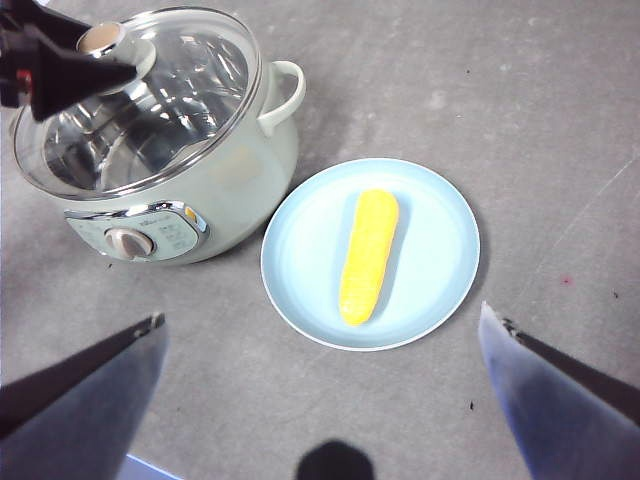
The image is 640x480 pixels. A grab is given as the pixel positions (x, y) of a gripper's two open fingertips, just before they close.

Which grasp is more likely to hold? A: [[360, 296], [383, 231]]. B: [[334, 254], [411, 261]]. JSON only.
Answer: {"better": "B", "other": "too_narrow"}

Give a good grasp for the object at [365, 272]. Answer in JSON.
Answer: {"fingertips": [[341, 257], [402, 263]]}

